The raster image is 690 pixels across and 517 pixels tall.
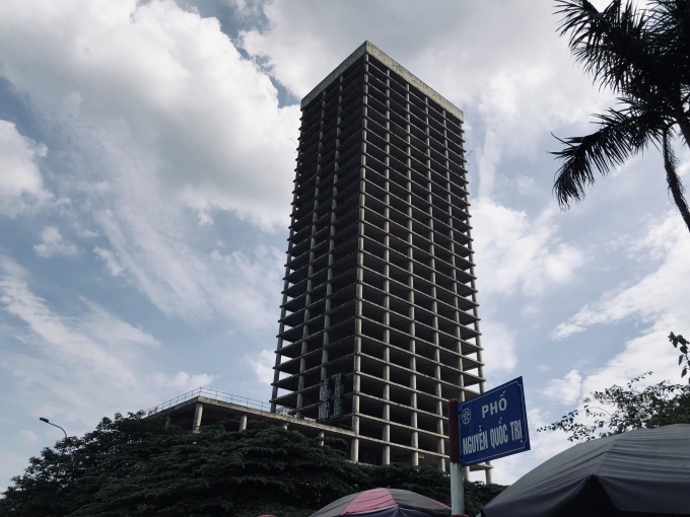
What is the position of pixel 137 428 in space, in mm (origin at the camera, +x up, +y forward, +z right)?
(-12489, 38406, -15248)

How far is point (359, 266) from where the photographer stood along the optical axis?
64750mm

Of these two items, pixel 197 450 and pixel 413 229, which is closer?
pixel 197 450

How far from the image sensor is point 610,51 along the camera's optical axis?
31.0 feet

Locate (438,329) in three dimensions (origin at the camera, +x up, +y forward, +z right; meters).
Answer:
(-9.57, 69.94, 12.56)

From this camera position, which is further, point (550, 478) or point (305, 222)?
point (305, 222)

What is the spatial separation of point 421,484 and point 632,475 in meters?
24.7

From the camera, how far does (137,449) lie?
31.5 meters

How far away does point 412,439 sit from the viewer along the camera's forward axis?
59.9 meters

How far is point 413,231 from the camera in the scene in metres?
75.1

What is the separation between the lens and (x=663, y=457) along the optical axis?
13.8ft

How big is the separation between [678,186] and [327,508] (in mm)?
8538

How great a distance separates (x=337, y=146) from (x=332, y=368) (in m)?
34.0

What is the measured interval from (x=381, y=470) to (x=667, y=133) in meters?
22.0

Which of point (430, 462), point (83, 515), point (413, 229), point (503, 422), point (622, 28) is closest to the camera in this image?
point (503, 422)

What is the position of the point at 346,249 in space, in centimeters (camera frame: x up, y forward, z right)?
(117, 7088, 21)

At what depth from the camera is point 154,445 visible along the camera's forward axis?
31.8 meters

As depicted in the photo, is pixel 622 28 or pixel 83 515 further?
pixel 83 515

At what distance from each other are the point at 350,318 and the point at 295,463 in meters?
41.8

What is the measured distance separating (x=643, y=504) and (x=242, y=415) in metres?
51.2

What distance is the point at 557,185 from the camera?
10.7m

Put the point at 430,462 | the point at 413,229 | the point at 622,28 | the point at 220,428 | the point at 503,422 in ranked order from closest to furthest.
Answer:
the point at 503,422 < the point at 622,28 < the point at 220,428 < the point at 430,462 < the point at 413,229

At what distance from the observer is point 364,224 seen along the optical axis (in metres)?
68.9
